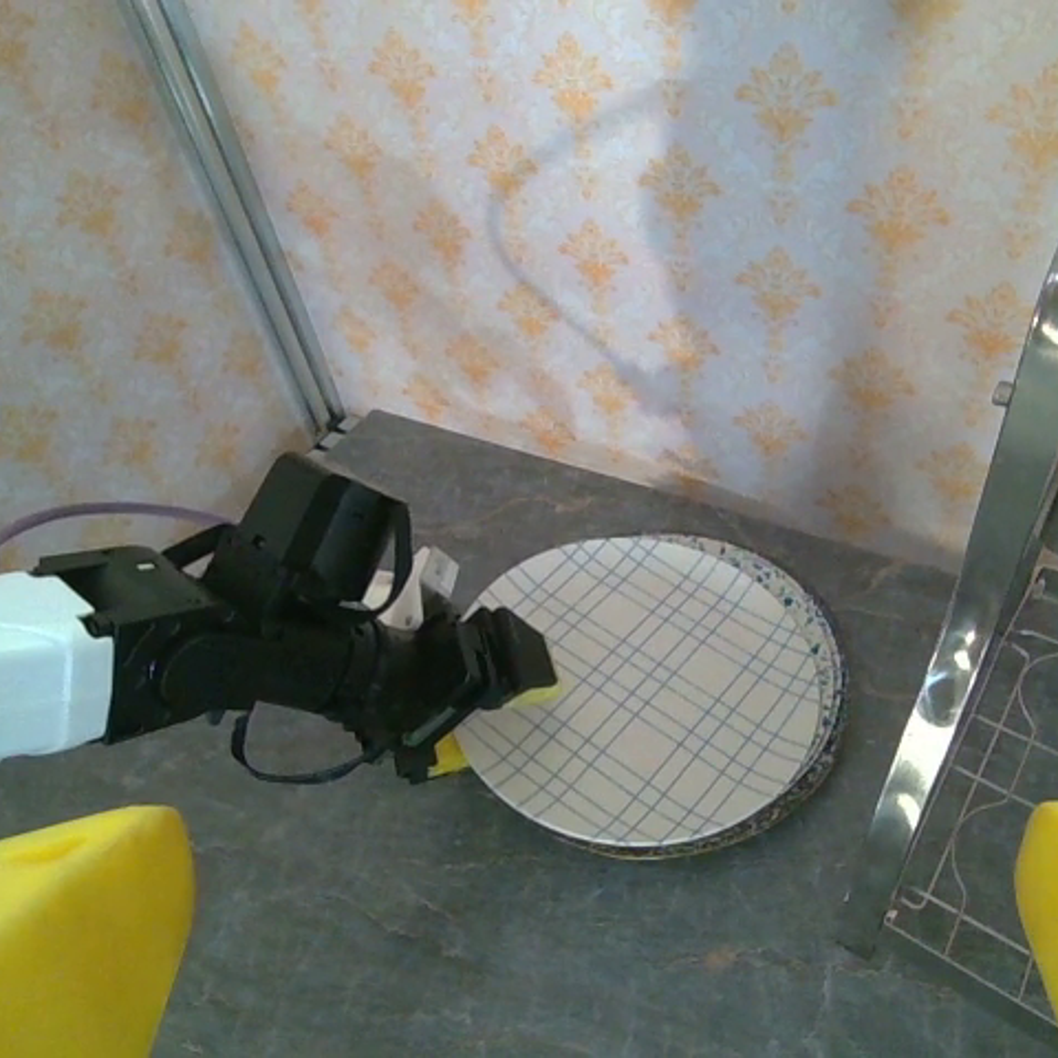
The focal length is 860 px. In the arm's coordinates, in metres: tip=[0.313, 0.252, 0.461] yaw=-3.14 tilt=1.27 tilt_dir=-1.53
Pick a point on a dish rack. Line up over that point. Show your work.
Dish rack: at (979, 618)
Spot straight below the gripper: below the picture
Gap right in the picture: about 0.129 m
Gap up in the picture: about 0.182 m
Picture right, in the arm's axes = (cos(yaw), sin(yaw)) = (cos(-3.14), sin(-3.14)) = (-1.000, -0.002)
Picture up, in the arm's axes = (-sin(yaw), cos(yaw)) = (0.002, -1.000)
Move = gap right * picture right + gap up * picture up = 0.129 * (-1.000, -0.002) + 0.182 * (0.002, -1.000) = (-0.129, -0.182) m
Target = tip + move = (0.313, 0.252) + (-0.129, -0.182) = (0.184, 0.070) m
Length of the move = sqrt((-0.129)^2 + (-0.182)^2) = 0.223 m
Already lined up (within 0.02 m)? 0.223 >= 0.02, so no
